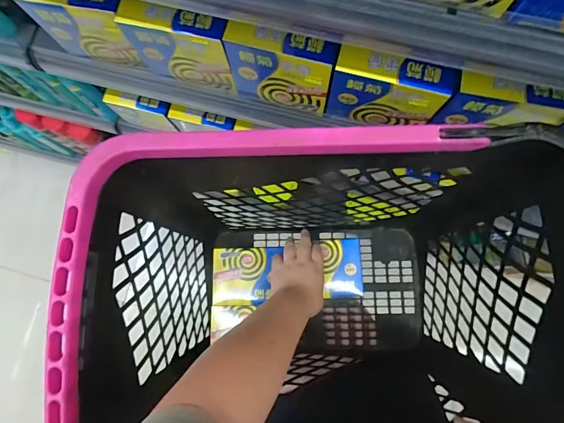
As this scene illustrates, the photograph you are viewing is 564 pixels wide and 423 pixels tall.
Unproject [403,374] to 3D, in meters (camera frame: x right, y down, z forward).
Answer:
(0.249, 0.335, 0.727)

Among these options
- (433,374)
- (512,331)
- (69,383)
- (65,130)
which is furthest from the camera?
(65,130)

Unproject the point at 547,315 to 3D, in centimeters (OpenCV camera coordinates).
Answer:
(31.5, 12.4, 42.0)

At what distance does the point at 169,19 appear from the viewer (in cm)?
41.4

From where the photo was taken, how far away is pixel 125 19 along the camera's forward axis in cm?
42.0

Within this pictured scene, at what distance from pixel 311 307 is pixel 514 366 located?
279 mm

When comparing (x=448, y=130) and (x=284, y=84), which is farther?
(x=284, y=84)

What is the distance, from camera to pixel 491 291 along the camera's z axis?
1.718 feet

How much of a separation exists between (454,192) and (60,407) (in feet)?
1.945

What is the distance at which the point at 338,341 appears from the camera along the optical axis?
76.8 centimetres

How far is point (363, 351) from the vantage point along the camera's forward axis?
2.509ft

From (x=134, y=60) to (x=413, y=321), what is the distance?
71.1 centimetres

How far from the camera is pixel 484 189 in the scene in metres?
0.512

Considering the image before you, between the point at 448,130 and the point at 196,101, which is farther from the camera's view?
the point at 196,101

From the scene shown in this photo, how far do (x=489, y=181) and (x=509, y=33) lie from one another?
256 mm

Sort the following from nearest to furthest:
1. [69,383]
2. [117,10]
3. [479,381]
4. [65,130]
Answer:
[69,383]
[117,10]
[479,381]
[65,130]

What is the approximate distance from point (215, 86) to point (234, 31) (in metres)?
0.134

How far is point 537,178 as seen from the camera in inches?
16.40

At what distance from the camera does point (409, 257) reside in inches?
30.12

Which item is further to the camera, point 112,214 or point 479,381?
point 479,381

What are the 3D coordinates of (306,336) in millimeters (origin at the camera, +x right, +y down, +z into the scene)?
(52, 271, 768)

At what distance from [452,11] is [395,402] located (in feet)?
2.316

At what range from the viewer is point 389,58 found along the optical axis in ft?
1.299
